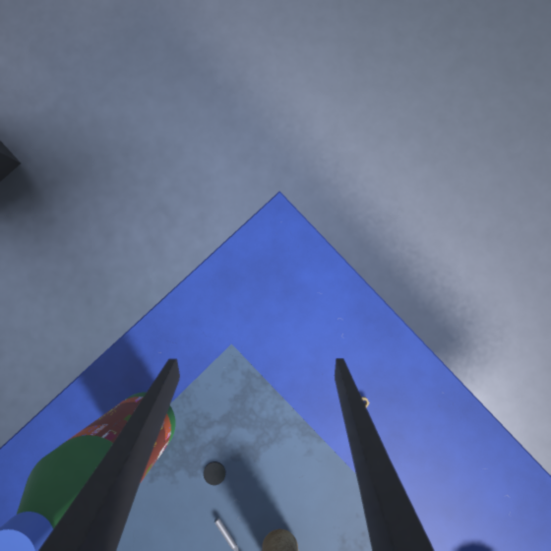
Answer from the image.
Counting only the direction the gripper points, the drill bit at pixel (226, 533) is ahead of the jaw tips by 6 cm.
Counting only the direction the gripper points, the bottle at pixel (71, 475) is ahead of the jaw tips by 1 cm.
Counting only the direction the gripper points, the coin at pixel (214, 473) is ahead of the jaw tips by 9 cm.
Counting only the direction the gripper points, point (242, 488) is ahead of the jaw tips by 8 cm.
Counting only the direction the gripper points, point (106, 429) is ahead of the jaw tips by 5 cm.
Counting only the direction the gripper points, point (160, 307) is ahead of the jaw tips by 17 cm.
